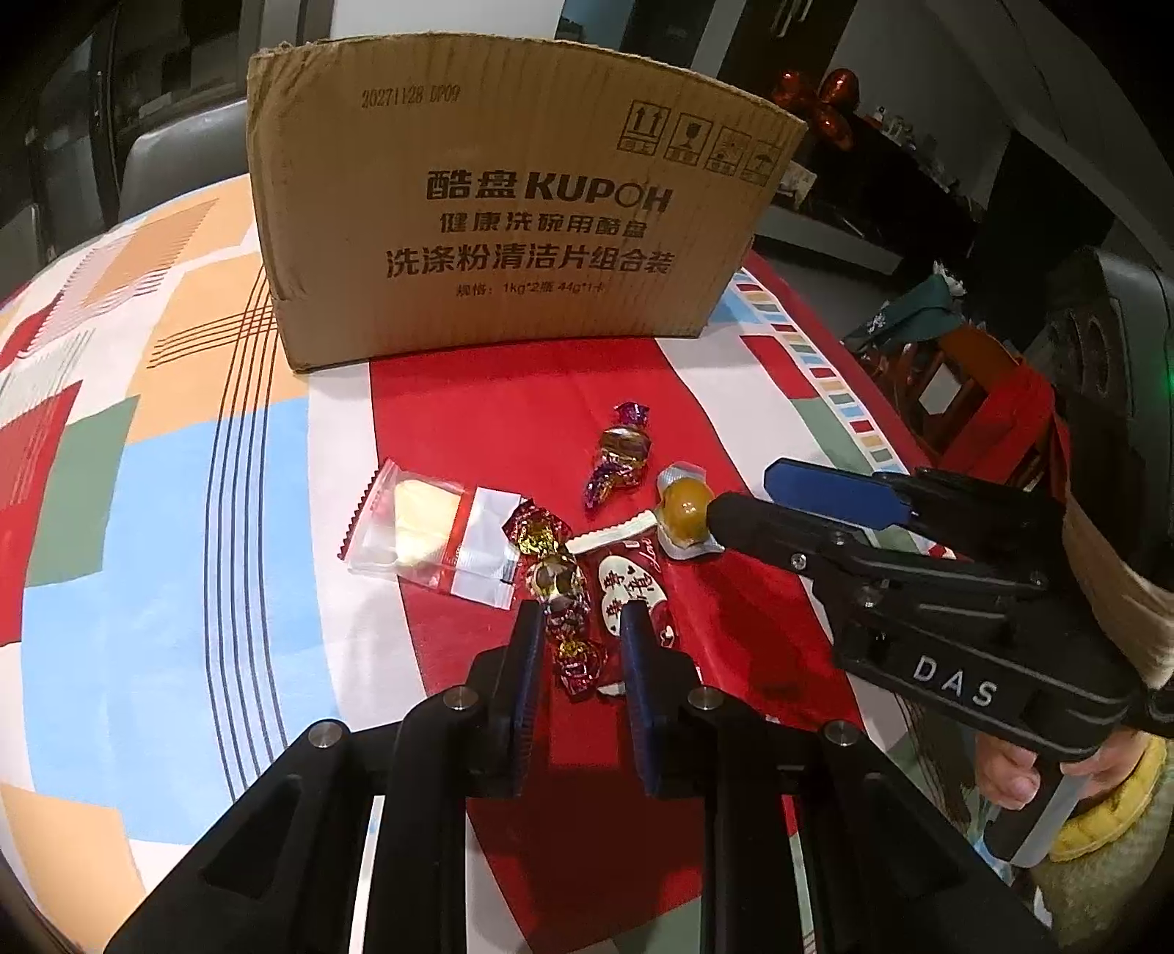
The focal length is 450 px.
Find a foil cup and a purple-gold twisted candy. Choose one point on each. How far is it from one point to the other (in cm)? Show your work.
Foil cup: at (687, 509), depth ≈ 17.5 cm
Purple-gold twisted candy: at (621, 451), depth ≈ 17.8 cm
Difference across the image ≈ 3.4 cm
Depth difference = 17.8 - 17.5 = 0.3 cm
Distance = √(difference across the image² + depth difference²) = √(3.4² + 0.3²) = 3.4 cm
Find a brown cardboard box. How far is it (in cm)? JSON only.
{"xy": [507, 198], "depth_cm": 14.6}
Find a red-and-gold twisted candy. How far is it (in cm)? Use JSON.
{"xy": [560, 580], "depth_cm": 14.2}
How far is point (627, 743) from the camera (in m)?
0.134
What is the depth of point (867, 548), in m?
0.099
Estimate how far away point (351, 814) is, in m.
0.052
